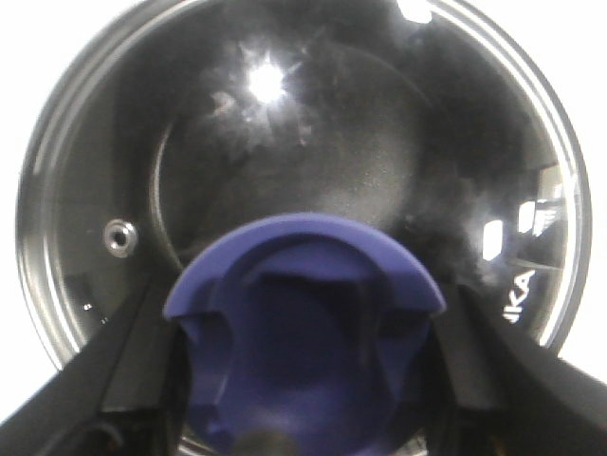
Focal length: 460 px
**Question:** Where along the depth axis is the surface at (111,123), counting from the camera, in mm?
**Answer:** 166 millimeters

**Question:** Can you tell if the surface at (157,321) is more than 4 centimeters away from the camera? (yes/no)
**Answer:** yes

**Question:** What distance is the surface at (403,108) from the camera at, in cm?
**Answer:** 20.4 centimeters

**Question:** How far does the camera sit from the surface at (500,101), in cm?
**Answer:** 16.9 centimeters

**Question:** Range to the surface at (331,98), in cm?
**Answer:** 19.8 centimeters

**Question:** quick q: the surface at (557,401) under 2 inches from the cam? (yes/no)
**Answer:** no

